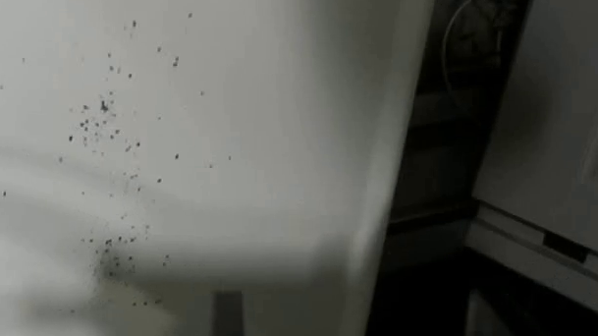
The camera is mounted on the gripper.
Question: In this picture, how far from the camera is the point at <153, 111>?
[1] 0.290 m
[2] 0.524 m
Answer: 1

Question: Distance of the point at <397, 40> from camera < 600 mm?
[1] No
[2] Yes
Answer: 2

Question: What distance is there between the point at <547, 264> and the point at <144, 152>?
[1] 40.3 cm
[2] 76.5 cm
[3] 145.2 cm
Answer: 3

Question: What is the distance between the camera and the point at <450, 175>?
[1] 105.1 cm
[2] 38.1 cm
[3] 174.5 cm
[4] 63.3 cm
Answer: 3

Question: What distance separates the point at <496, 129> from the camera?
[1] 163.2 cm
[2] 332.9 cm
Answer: 1

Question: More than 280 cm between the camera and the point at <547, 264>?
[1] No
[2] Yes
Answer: 1

